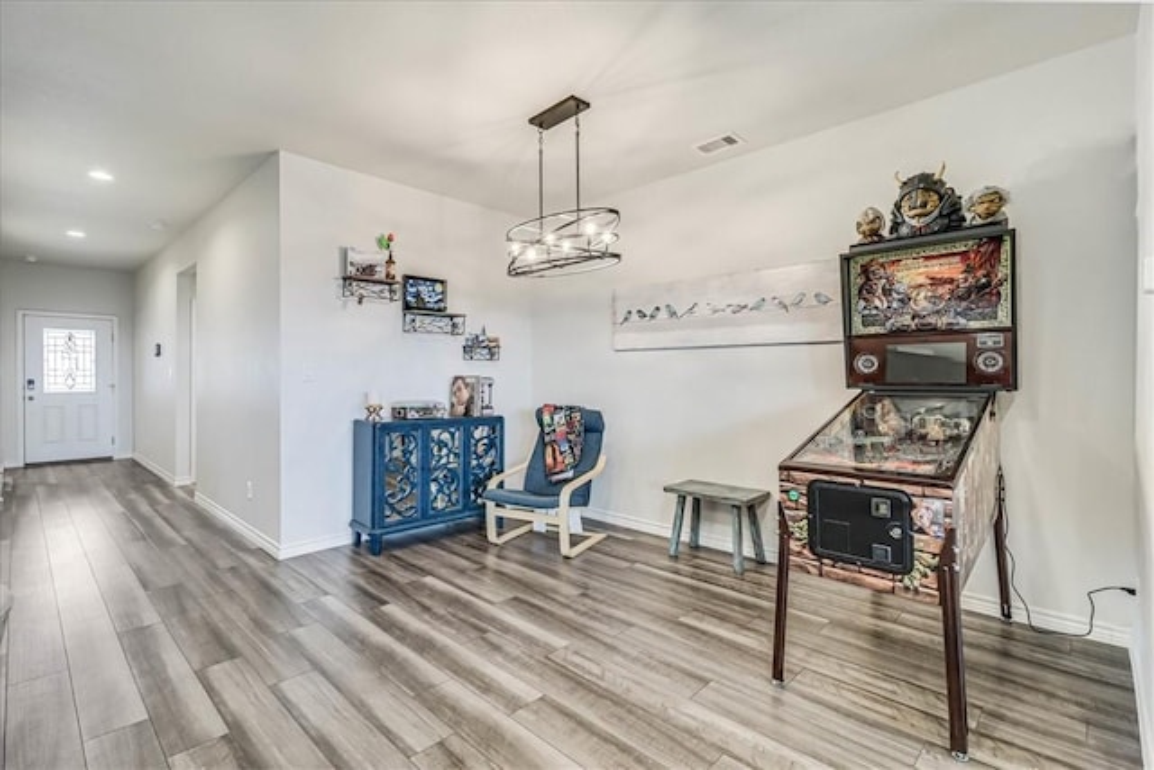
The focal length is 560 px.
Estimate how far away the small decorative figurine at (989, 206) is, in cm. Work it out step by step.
Opposite edges: (965, 203), (1008, 203)
Physical size: about 19.7 cm
Size in pixels = 1008 - 965 = 43 px
Depth = focal length * physical size / size in pixels = 560 * 19.7 / 43 = 256.6 cm
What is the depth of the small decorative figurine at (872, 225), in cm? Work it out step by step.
Opposite edges: (869, 206), (869, 243)
Physical size: about 18.8 cm
Size in pixels = 243 - 206 = 37 px
Depth = focal length * physical size / size in pixels = 560 * 18.8 / 37 = 284.5 cm
